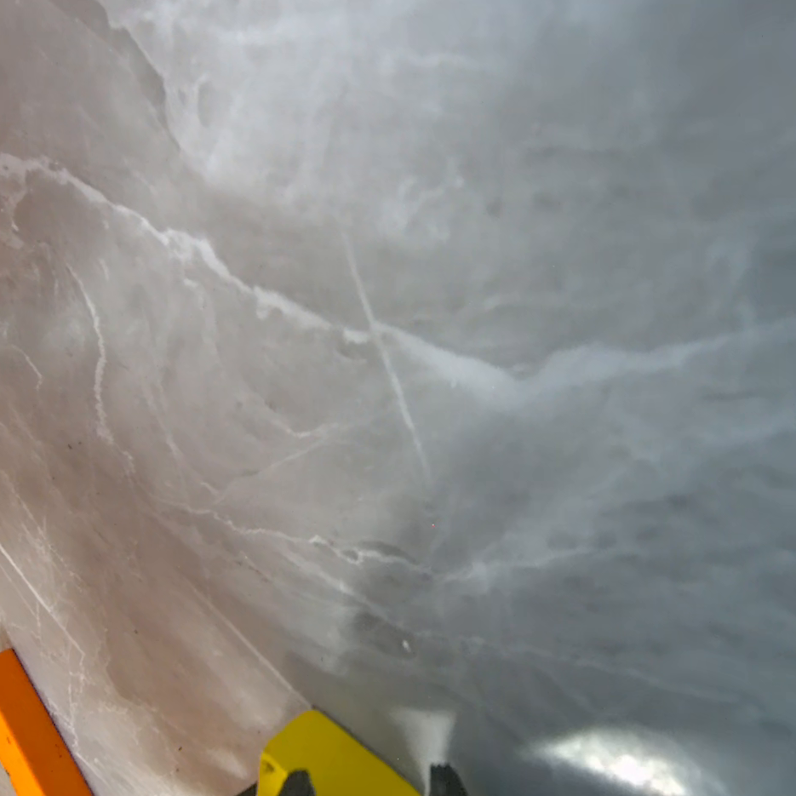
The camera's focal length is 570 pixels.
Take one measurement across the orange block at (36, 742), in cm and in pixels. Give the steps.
Real span ≈ 2.6 cm
Opposite edges: (1, 762), (57, 731)
Span in pixels = √((57 − 1)² + (762 − 731)²) = 64 px
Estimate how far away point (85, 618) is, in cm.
18.2
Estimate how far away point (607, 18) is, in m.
0.061
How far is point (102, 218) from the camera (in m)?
0.126
